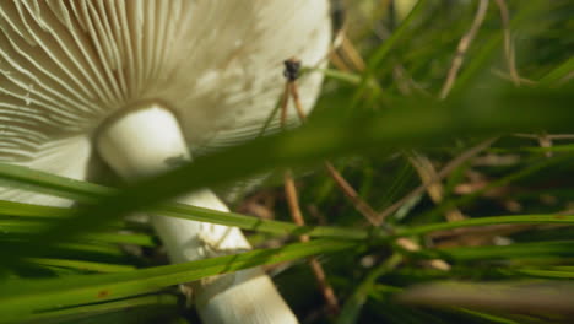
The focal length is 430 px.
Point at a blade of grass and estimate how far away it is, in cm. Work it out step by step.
Location: (81, 265)
Edge pixels: (23, 259), (134, 269)
Size in pixels = sqrt((134 - 23)^2 + (269 - 259)^2) = 111 px
Real size ≈ 2.1 cm
Depth = focal length * real size / size in pixels = 430 * 2.1 / 111 = 8.1 cm
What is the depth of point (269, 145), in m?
0.039
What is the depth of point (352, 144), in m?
0.039
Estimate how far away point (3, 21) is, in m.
0.074
